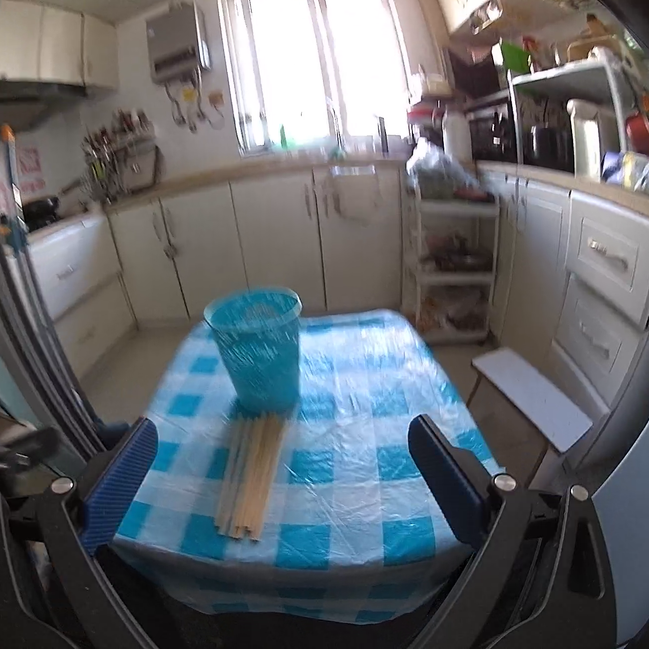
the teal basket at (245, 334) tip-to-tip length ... 19 cm
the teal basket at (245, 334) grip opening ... 11 cm
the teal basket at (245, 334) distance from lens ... 38 cm
